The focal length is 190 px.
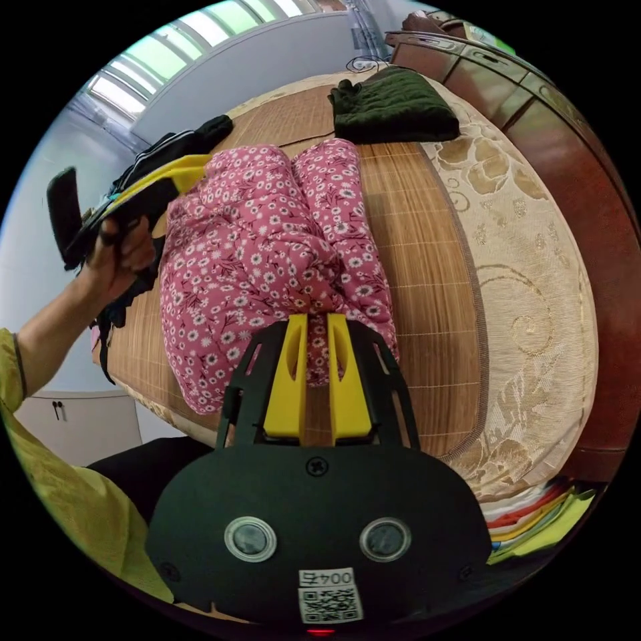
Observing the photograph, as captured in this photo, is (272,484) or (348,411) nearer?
(272,484)

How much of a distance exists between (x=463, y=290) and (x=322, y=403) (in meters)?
0.223

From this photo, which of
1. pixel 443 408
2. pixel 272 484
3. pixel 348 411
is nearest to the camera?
pixel 272 484

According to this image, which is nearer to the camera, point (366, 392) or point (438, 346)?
point (366, 392)

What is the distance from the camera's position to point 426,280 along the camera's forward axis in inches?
8.21

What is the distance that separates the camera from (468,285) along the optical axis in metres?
0.189

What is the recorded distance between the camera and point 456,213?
0.202m

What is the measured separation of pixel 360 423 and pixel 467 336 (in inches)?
7.81

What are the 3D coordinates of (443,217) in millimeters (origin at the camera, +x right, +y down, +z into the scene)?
(174, -155, 209)

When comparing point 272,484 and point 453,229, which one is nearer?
point 272,484

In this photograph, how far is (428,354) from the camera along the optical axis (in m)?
0.196

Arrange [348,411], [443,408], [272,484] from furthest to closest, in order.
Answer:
[443,408] → [348,411] → [272,484]

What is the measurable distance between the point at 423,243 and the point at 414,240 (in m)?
0.013

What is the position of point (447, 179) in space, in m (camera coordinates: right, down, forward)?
(0.205, -0.239, 0.210)

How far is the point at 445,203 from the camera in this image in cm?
20.9

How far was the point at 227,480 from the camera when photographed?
39mm

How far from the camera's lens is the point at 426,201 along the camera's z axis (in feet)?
0.723

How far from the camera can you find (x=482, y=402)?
16.2 cm

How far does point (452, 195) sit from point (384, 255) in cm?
16.2

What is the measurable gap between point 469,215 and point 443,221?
0.047 meters

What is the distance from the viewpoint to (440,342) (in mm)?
193

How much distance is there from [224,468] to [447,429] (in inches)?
9.20

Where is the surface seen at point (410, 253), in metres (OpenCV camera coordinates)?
(0.116, -0.095, 0.220)
